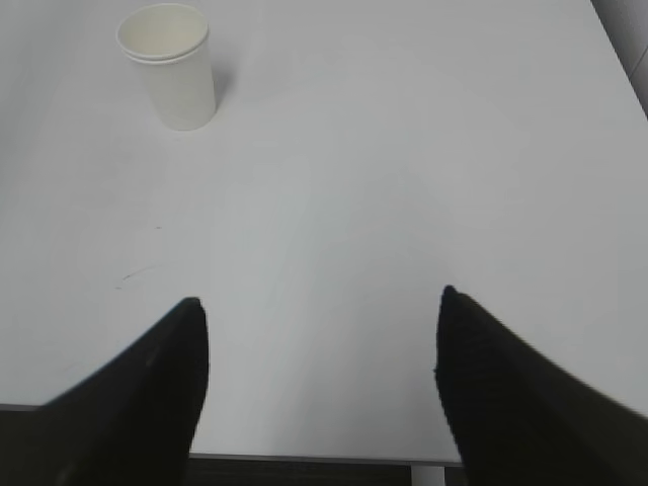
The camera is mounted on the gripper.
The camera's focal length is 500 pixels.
distance camera the spot at <387, 39>
a: 53.5 centimetres
b: 35.1 centimetres
a
Tell me the distance from the viewpoint to the spot at <289, 157>.
a: 425.0 centimetres
b: 199.6 centimetres
c: 44.0 centimetres
d: 93.7 centimetres
c
Guess how far the spot at <221, 459> is from the lens.
a: 43.5 centimetres
b: 21.3 centimetres
c: 30.4 centimetres
d: 62.1 centimetres
c
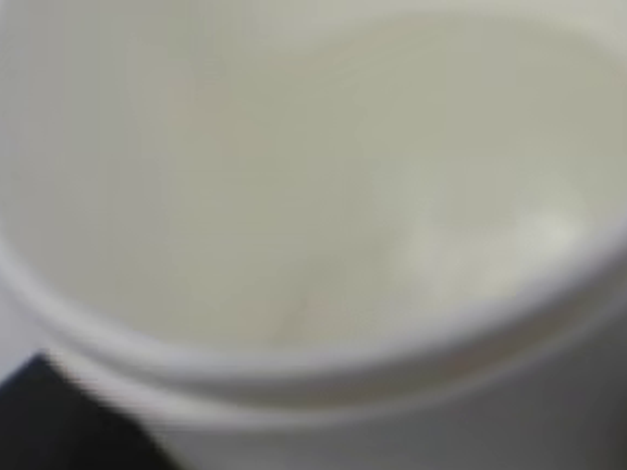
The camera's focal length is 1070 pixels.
distance camera the spot at <530, 199>
a: 7.5 centimetres
b: 13.7 centimetres
b
Tell me the distance from the viewpoint to the spot at <510, 418>.
a: 7.7 centimetres
b: 3.6 centimetres
c: 34.0 centimetres
d: 16.1 centimetres
a
Guess how far the spot at <377, 129> is from the lens.
a: 13.4 centimetres
b: 6.2 centimetres
a
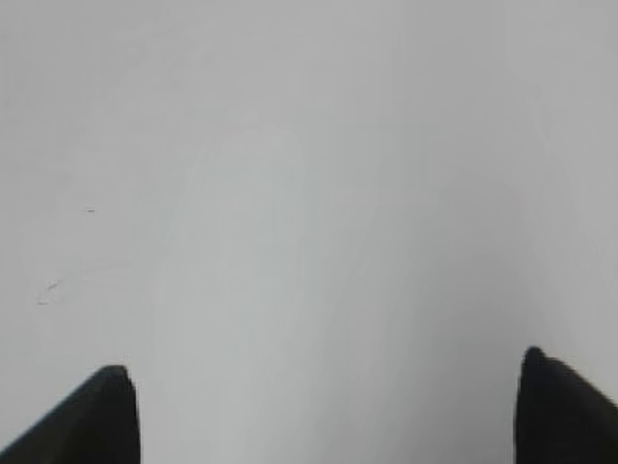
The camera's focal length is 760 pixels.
distance camera the spot at <142, 30>
a: 28.0 centimetres
b: 47.8 centimetres
b
Tell me the distance from the viewpoint to the spot at <470, 436>.
a: 35.6 centimetres
b: 17.4 centimetres
a
Guess how far the spot at <357, 288> is from the lens.
a: 24.2 centimetres
b: 39.4 centimetres
b
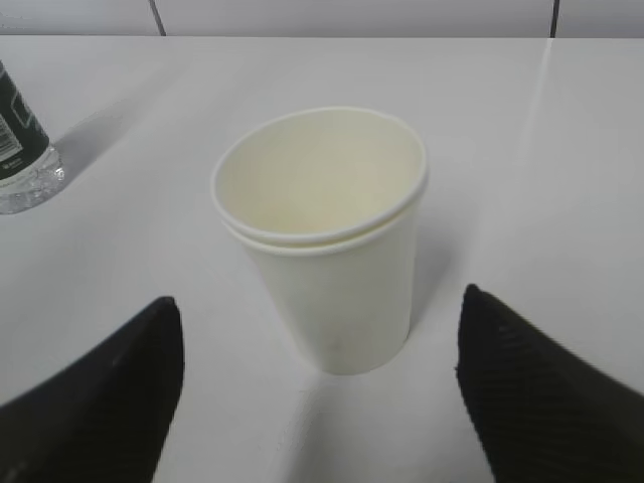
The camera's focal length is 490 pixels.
distance camera the spot at <511, 152>
a: 29.6 centimetres
b: 43.0 centimetres
c: 14.0 centimetres
d: 20.4 centimetres
a
Tell me the distance from the viewpoint to the spot at <579, 14>.
a: 38.9 centimetres
b: 21.4 centimetres
a
Guess how far the spot at <435, 448> is from the lens.
a: 17.7 centimetres
b: 12.2 centimetres
c: 25.6 centimetres
d: 37.1 centimetres
a
